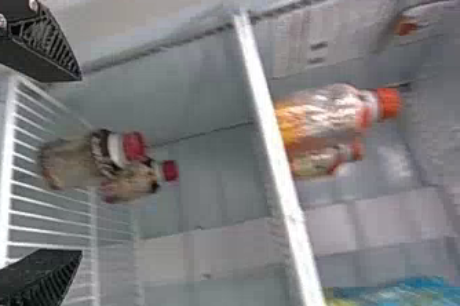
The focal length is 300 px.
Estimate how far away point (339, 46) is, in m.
0.420
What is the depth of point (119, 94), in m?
0.455
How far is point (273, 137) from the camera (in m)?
0.261
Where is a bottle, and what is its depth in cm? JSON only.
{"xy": [84, 160], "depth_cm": 35.2}
